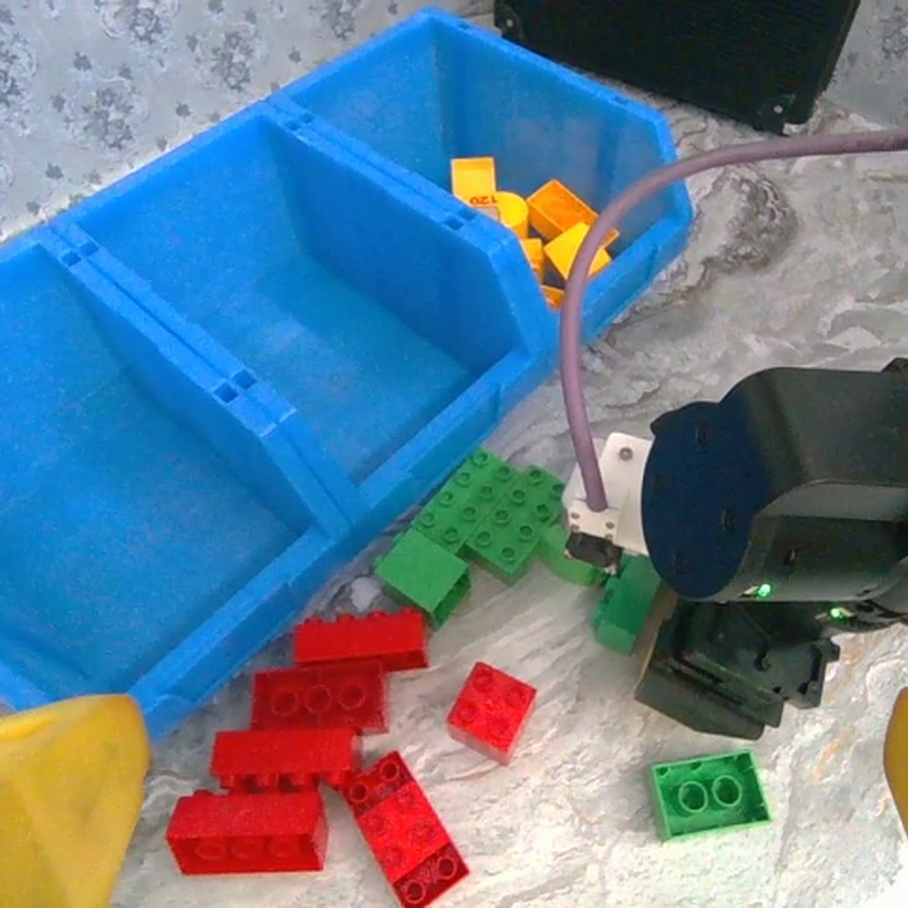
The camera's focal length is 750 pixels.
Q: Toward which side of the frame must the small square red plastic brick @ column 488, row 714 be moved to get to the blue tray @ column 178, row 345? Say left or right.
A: left
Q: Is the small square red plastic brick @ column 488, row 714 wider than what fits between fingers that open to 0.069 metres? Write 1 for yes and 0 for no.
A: 0
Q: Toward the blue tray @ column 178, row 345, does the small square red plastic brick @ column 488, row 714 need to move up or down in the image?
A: up
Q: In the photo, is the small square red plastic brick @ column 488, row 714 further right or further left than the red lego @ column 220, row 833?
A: right
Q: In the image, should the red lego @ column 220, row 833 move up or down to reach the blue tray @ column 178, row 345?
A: up
